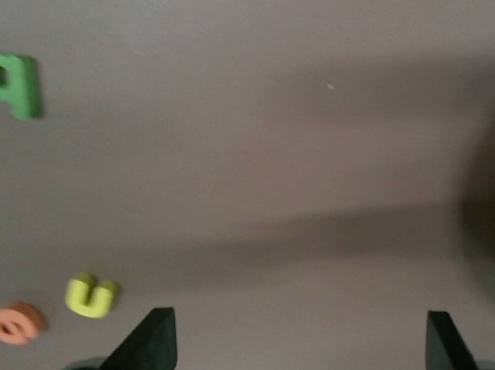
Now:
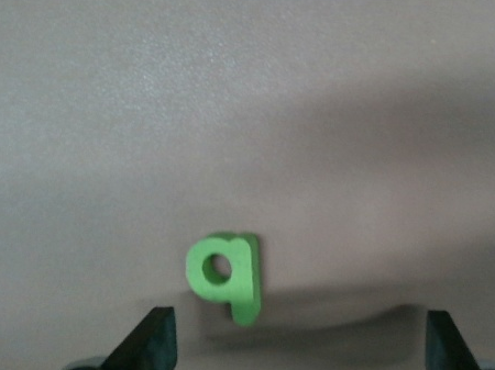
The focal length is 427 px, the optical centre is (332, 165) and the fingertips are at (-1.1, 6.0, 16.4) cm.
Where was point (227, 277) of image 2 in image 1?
[6, 83]
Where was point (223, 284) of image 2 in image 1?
[3, 88]
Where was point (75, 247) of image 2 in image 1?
out of view
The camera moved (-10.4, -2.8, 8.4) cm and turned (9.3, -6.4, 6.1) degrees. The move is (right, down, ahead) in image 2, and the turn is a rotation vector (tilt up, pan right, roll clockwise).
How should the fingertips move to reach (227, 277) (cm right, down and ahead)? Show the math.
Match in image 1: (6, 83)
Lens distortion: small
Without the rotation = (6, 83) rotated by (-9.3, 6.4, -6.1) degrees = (76, 186)
Disparity in x = 76 − 227 = -151 px
Pixels from centre = 76 − 332 = -256 px
Depth = (focal length × move right − pixels from centre × move ahead) / disparity = (427 × (-10.4) − (-256) × 8.4) / (-151) = (-4440.8 − (-2150.4)) / (-151) = -2290.4 / (-151) = 15.2 cm
Right of the camera = (x − centre x) × depth / focal length = (227 − 332) × 15.2 / 427 = -3.7 cm
Down from the camera = (y − centre y) × depth / focal length = (277 − 165) × 15.2 / 427 = 4.0 cm
Offset = (right, down, depth) − fingertips = (-3.7, 4.0, 15.2) − (-1.1, 6.0, 16.4) = (-2.6, -2.0, -1.2) cm
Would closing now pinch that exact spot? no
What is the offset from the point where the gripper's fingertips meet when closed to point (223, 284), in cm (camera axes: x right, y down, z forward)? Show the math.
Match in image 1: (3, 88)
Lens distortion: small
Without the rotation = (3, 88) rotated by (-9.3, 6.4, -6.1) degrees = (74, 191)
Disparity in x = 74 − 223 = -149 px
Pixels from centre = 74 − 332 = -258 px
Depth = (focal length × move right − pixels from centre × move ahead) / disparity = (427 × (-10.4) − (-258) × 8.4) / (-149) = (-4440.8 − (-2167.2)) / (-149) = -2273.6 / (-149) = 15.3 cm
Right of the camera = (x − centre x) × depth / focal length = (223 − 332) × 15.3 / 427 = -3.9 cm
Down from the camera = (y − centre y) × depth / focal length = (284 − 165) × 15.3 / 427 = 4.3 cm
Offset = (right, down, depth) − fingertips = (-3.9, 4.3, 15.3) − (-1.1, 6.0, 16.4) = (-2.8, -1.7, -1.1) cm
Would closing now pinch that exact spot? no
